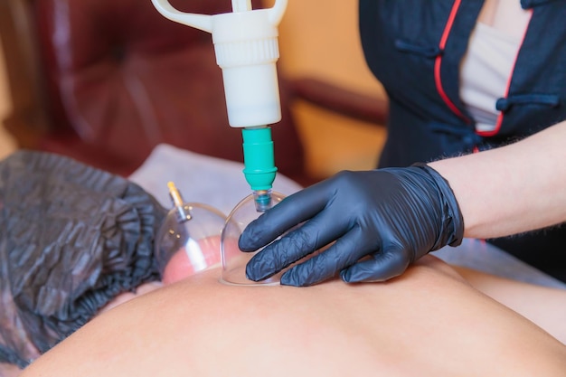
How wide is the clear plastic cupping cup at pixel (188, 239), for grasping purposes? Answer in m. ~0.058 m
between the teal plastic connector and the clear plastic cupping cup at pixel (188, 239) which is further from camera the clear plastic cupping cup
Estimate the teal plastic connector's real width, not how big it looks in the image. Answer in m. ~0.022 m
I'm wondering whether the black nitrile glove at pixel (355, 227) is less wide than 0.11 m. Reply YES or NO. YES
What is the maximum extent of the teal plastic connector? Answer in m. ~0.046 m
